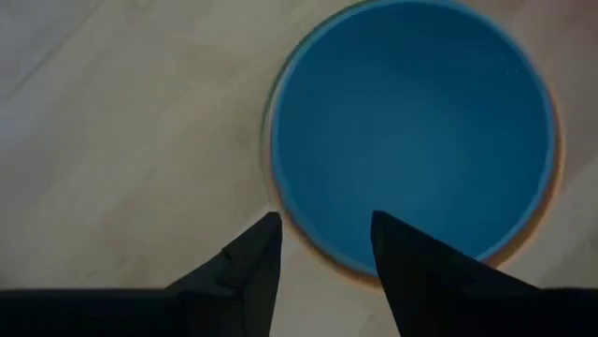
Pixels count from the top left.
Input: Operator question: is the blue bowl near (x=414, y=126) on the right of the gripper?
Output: Yep
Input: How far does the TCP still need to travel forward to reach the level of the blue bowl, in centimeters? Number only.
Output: 12.6
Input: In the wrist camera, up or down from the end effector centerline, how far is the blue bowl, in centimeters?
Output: 1.0 up
